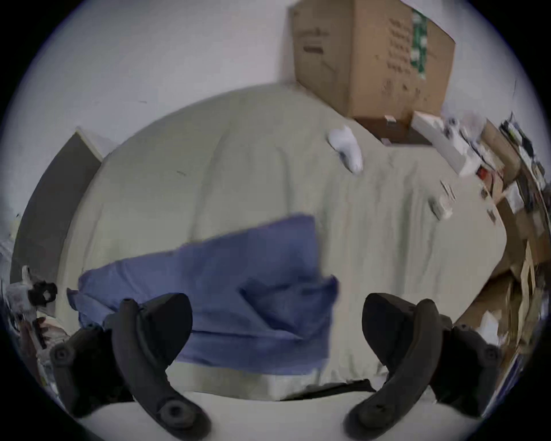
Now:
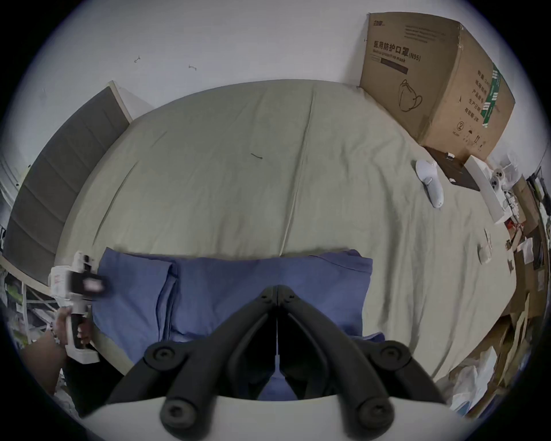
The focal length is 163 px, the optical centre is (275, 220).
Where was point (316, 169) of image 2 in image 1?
[222, 170]
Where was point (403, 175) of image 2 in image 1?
[311, 151]
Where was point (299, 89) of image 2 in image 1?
[231, 99]
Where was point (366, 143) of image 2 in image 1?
[277, 132]
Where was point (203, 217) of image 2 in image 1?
[145, 228]
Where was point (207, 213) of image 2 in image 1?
[148, 225]
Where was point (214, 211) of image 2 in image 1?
[152, 222]
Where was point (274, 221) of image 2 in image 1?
[186, 220]
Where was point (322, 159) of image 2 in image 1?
[230, 160]
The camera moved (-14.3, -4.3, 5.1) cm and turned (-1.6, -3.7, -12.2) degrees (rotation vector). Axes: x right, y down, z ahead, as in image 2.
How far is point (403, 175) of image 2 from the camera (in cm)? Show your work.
Match in image 1: (311, 151)
Lens distortion: too large to triangulate
Depth by eye ≈ 27.7 cm
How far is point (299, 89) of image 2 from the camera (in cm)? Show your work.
Match in image 1: (231, 99)
Lens distortion: too large to triangulate
Depth by eye ≈ 54.1 cm
